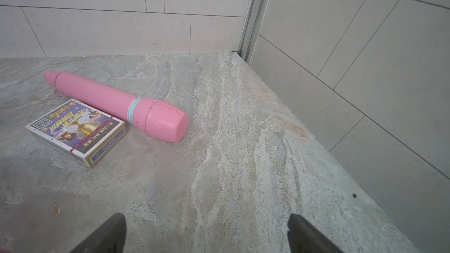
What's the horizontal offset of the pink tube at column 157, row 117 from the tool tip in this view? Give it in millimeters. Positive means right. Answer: -58
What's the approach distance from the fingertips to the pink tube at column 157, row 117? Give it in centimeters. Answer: 11.6
